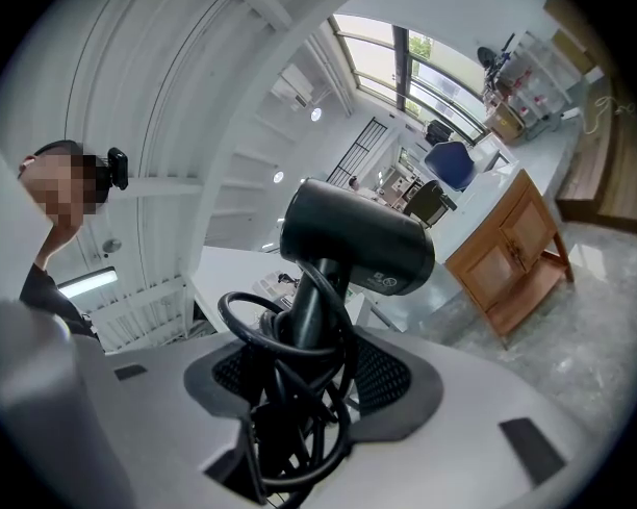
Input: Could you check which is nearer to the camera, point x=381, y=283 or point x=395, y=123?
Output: Point x=381, y=283
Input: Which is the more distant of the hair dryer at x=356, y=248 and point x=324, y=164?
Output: Point x=324, y=164
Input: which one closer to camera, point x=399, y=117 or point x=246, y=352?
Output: Point x=246, y=352
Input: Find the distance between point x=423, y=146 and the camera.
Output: Around 4.32 m
